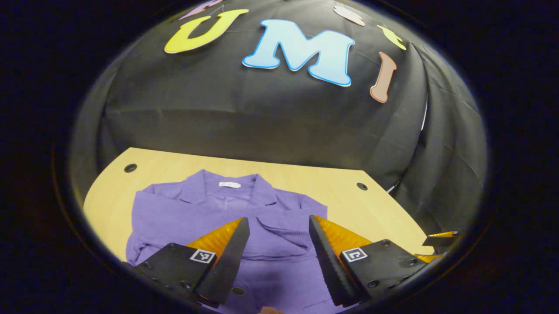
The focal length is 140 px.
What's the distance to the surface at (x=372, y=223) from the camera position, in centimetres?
31.1
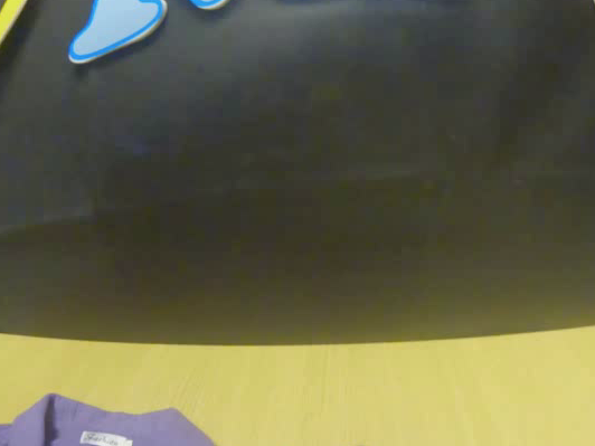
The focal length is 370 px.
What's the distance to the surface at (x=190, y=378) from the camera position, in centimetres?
30.7
